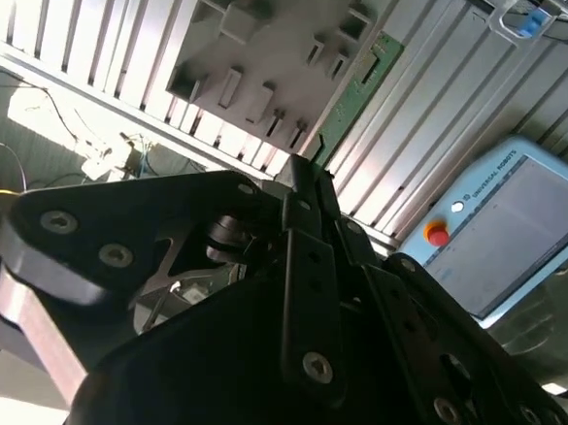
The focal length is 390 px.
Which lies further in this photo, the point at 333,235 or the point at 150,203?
the point at 333,235

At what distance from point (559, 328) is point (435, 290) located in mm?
2117

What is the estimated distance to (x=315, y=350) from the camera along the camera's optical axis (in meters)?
0.070

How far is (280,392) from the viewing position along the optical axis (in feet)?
0.216

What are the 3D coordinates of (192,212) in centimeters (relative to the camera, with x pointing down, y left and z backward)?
(0.0, 2.3, -9.8)

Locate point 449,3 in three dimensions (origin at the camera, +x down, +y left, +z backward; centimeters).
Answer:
(-25.2, -19.9, -45.2)

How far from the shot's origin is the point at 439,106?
517 millimetres

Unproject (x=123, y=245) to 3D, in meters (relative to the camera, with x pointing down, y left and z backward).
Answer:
(0.007, 0.033, -0.079)

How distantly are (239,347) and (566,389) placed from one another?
256.6cm

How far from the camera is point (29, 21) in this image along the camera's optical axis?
1.658 feet

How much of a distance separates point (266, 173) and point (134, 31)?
10.50 inches

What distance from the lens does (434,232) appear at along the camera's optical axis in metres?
0.557

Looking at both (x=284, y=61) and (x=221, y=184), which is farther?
(x=284, y=61)

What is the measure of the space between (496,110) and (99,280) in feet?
1.862

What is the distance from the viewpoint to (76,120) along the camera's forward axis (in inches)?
58.30

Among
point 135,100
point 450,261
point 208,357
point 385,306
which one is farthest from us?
point 450,261

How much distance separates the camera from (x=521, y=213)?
0.555 meters

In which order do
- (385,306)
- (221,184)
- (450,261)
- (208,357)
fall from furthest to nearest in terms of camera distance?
(450,261)
(221,184)
(385,306)
(208,357)

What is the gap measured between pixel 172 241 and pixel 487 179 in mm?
530

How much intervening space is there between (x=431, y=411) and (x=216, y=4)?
0.472 meters

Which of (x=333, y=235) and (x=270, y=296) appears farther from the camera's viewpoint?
(x=333, y=235)

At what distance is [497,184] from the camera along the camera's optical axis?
53.2 centimetres

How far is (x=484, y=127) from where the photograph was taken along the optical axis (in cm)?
52.7
